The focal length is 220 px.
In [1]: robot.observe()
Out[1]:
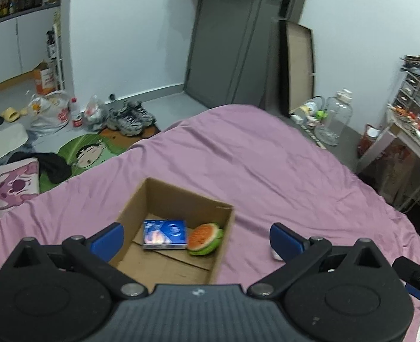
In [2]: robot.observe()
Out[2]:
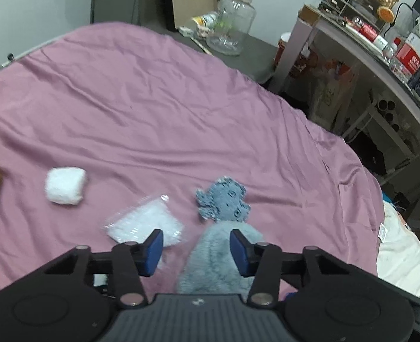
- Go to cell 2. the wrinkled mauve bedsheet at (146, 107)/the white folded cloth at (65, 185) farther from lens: the wrinkled mauve bedsheet
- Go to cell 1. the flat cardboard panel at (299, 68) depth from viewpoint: 87.6 centimetres
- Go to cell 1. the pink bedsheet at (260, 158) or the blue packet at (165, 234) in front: the blue packet
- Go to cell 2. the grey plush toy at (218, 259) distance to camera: 17.8 centimetres
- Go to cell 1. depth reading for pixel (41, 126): 103.3 centimetres
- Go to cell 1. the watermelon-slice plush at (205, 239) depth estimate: 33.8 centimetres
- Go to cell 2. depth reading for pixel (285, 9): 69.4 centimetres
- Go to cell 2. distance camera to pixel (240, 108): 39.5 centimetres
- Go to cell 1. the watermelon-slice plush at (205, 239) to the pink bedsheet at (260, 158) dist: 30.8 centimetres
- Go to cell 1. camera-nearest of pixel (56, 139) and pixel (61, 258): pixel (61, 258)
